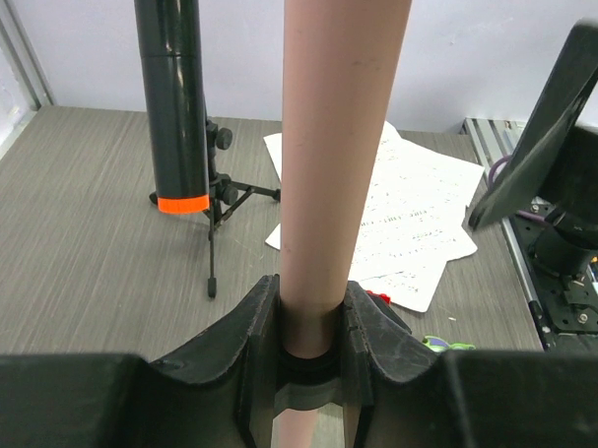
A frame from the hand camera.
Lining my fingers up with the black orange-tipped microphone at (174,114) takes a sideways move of 8.1 cm to the left.
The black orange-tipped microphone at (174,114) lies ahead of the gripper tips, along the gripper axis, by 13.6 cm.
